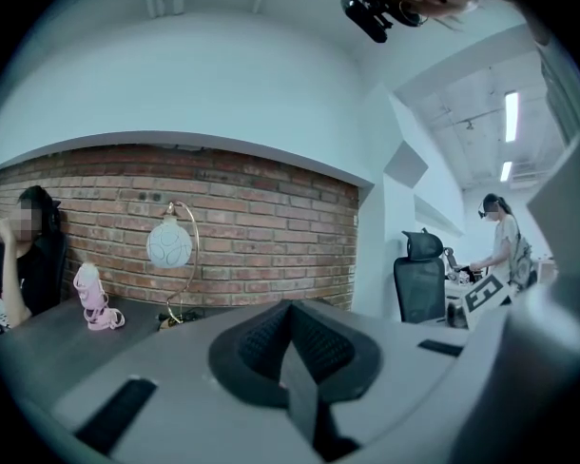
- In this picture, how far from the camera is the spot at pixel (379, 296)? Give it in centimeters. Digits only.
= 67.2
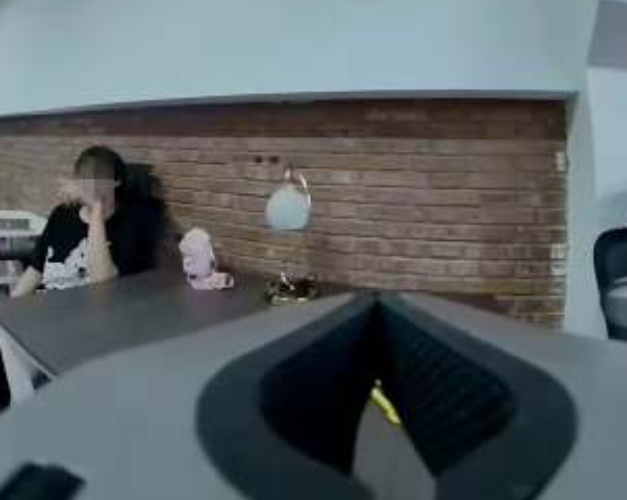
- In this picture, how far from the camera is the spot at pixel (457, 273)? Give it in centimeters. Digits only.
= 100.6
